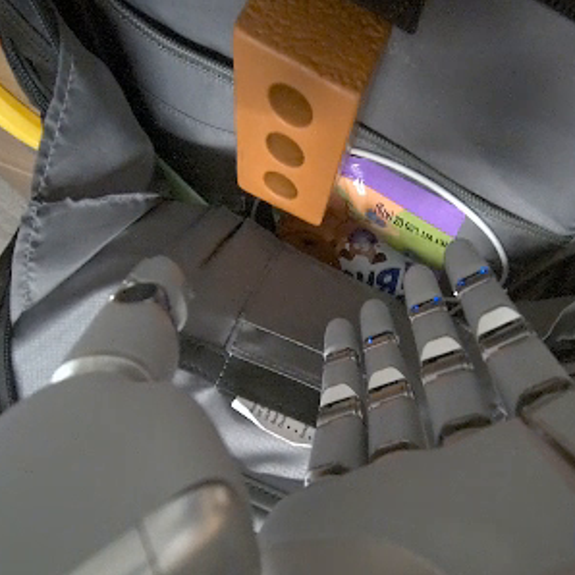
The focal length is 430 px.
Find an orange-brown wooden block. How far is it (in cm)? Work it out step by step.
Pixel: (309, 37)
Endpoints: (234, 75), (355, 119)
Apparent size = √((355 - 234)² + (119 - 75)²) = 129 px
Physical size ≈ 5.3 cm
Depth = focal length · physical size / apparent size = 430 · 5.3 / 129 = 17.7 cm
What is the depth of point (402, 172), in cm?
24.2
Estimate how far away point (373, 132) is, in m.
0.229
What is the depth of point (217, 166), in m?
0.287
